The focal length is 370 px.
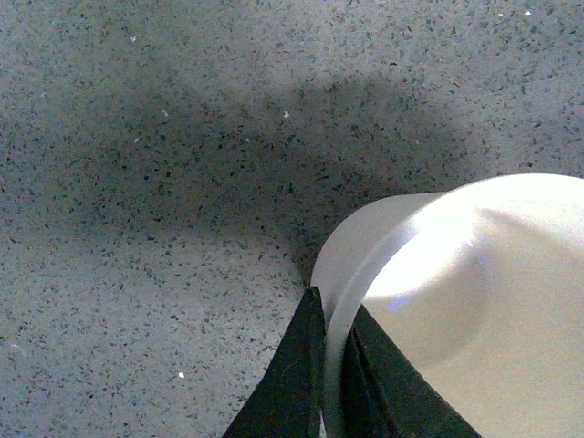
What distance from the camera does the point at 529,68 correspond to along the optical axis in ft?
0.527

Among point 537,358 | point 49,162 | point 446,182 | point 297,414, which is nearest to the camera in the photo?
point 297,414

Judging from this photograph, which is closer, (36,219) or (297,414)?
(297,414)

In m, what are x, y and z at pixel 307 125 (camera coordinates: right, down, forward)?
(0.008, -0.046, 0.169)

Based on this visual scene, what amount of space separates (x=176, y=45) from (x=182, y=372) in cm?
16.0

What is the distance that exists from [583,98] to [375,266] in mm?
151

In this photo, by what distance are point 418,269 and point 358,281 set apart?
0.099 m

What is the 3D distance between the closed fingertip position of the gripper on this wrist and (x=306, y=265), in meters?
0.069

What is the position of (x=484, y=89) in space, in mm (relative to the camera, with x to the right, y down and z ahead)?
(87, -60, 162)

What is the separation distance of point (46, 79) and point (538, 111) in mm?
237

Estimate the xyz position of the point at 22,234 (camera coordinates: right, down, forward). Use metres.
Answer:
(-0.138, 0.005, 0.185)

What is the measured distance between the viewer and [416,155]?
165mm

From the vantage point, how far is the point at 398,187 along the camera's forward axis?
165mm

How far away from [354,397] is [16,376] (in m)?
0.195

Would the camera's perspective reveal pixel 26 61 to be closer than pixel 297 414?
No

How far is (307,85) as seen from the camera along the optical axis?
170 mm

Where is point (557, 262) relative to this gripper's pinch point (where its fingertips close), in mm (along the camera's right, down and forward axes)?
(79, -9, 18)

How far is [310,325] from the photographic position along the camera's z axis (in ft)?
0.267

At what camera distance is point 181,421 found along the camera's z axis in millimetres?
178

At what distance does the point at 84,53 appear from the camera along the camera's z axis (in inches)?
7.15

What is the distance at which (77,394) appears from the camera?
0.599 feet

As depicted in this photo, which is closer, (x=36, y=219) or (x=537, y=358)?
(x=537, y=358)

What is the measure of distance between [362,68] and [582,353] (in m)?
0.139

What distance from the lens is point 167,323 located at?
0.584 ft

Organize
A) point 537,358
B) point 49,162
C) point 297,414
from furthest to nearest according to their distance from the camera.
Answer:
point 49,162, point 537,358, point 297,414

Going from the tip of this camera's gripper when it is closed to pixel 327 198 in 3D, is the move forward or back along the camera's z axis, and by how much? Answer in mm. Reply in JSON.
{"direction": "forward", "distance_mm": 68}

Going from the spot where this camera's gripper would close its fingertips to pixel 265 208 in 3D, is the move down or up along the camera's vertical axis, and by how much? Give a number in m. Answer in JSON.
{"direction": "up", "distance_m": 0.029}
